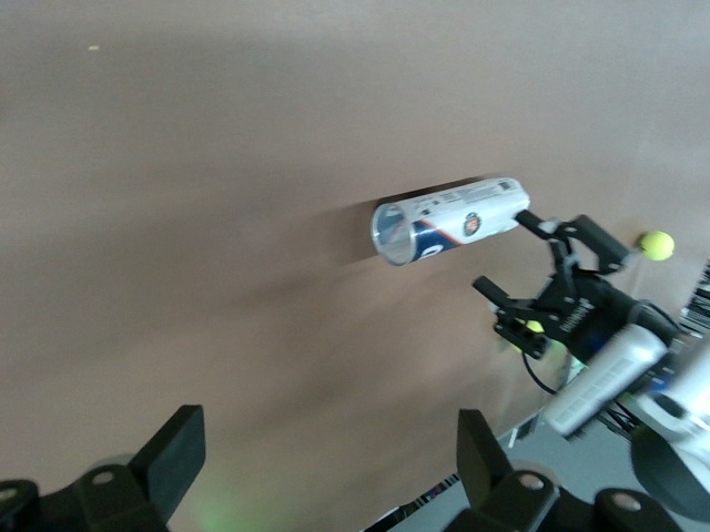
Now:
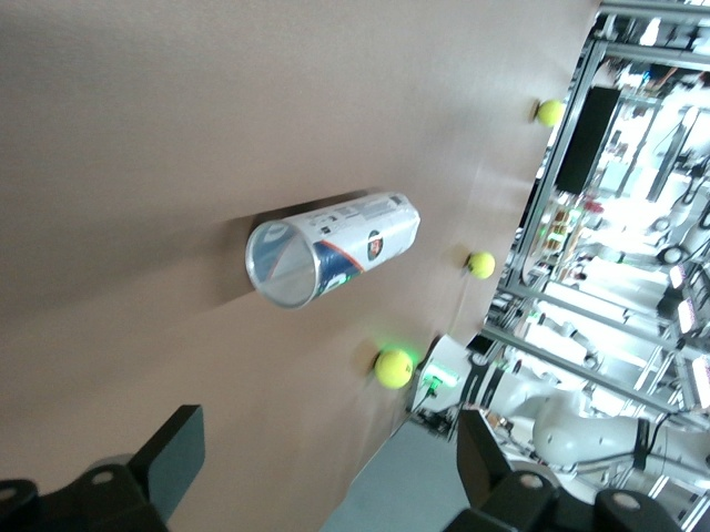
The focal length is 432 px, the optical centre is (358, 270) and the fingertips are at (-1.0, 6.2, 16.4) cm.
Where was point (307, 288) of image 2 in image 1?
[408, 254]
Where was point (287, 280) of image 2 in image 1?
[399, 246]
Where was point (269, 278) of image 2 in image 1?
[387, 243]
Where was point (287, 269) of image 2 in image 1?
[401, 238]
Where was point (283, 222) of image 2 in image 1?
[394, 204]
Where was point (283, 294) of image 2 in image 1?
[395, 255]
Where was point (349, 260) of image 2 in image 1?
[442, 235]
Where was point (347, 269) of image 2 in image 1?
[442, 242]
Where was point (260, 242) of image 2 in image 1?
[382, 217]
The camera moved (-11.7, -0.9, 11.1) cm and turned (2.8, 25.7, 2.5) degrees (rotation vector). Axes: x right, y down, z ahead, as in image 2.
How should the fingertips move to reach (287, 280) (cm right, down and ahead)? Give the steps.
Match in image 1: (399, 246)
Lens distortion: small
Without the rotation = (399, 246) rotated by (-2.8, -25.7, -2.5) degrees = (198, 269)
Parallax in x = 198 − 287 = -89 px
Pixels from centre = 198 − 358 = -160 px
Depth = (focal length × move right − pixels from centre × move ahead) ÷ parallax = (432 × (-11.7) − (-160) × 11.1) ÷ (-89) = (-5054.4 − (-1776)) ÷ (-89) = -3278.4 ÷ (-89) = 36.8 cm
Right of the camera = (x − centre x) × depth ÷ focal length = (287 − 358) × 36.8 ÷ 432 = -6.0 cm
Down from the camera = (y − centre y) × depth ÷ focal length = (280 − 270) × 36.8 ÷ 432 = 0.9 cm
From the fingertips = (right, down, depth) − fingertips = (-6.0, 0.9, 36.8) − (-1.0, 6.2, 16.4) = (-5.0, -5.3, 20.4) cm
Is that point where the fingertips would close? no
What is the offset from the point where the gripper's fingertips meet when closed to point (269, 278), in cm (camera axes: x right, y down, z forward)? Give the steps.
Match in image 1: (387, 243)
Lens distortion: small
Without the rotation = (387, 243) rotated by (-2.8, -25.7, -2.5) degrees = (184, 266)
Parallax in x = 184 − 269 = -85 px
Pixels from centre = 184 − 358 = -174 px
Depth = (focal length × move right − pixels from centre × move ahead) ÷ parallax = (432 × (-11.7) − (-174) × 11.1) ÷ (-85) = (-5054.4 − (-1931.4)) ÷ (-85) = -3123 ÷ (-85) = 36.7 cm
Right of the camera = (x − centre x) × depth ÷ focal length = (269 − 358) × 36.7 ÷ 432 = -7.6 cm
Down from the camera = (y − centre y) × depth ÷ focal length = (278 − 270) × 36.7 ÷ 432 = 0.7 cm
From the fingertips = (right, down, depth) − fingertips = (-7.6, 0.7, 36.7) − (-1.0, 6.2, 16.4) = (-6.6, -5.5, 20.3) cm
Is that point where the fingertips would close? no
